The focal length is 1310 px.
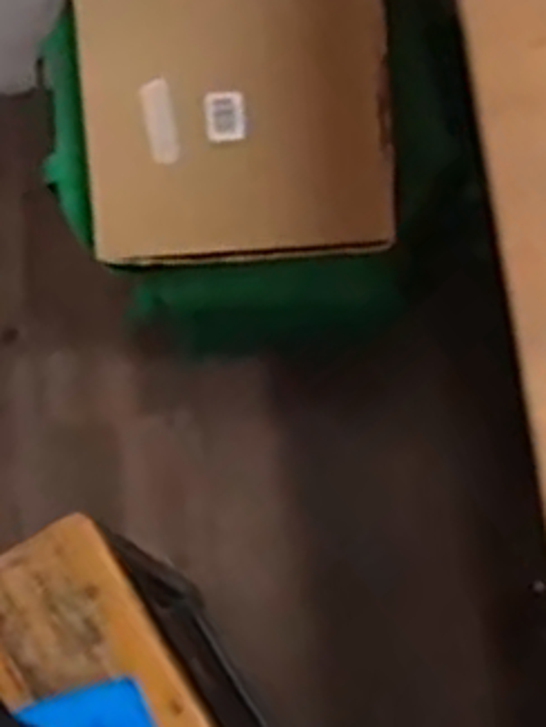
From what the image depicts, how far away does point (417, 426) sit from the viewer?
1.335m

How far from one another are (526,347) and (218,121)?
559mm

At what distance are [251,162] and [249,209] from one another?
1.62 inches

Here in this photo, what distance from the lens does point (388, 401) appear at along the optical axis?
1331mm

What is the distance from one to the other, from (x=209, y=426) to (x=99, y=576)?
0.574 meters

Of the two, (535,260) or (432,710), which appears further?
(432,710)

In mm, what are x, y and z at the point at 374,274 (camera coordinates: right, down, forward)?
(100, -88, 1284)

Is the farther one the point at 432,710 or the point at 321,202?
the point at 432,710

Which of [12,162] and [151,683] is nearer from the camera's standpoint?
[151,683]

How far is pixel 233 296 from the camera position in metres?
1.316

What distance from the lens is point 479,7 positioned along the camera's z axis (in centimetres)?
71.5

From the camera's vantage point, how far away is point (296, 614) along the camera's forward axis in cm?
142.3

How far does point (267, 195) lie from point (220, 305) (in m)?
0.179

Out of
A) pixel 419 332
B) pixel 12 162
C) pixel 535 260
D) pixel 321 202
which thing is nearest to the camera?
pixel 535 260

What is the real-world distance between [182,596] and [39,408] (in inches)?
12.70

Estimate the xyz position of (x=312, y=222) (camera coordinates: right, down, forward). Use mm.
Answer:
(35, -124, 1155)

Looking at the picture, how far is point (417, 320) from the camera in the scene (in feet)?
4.233

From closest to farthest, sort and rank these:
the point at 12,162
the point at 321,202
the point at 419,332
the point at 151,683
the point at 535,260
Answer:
the point at 535,260 < the point at 151,683 < the point at 321,202 < the point at 419,332 < the point at 12,162

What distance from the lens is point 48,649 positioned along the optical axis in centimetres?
89.7

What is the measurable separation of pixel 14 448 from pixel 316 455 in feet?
1.101

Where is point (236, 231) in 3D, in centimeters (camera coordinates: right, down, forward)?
(-3.1, -11.5, 116.0)

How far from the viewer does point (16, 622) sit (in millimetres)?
904

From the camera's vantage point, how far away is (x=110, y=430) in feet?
4.867
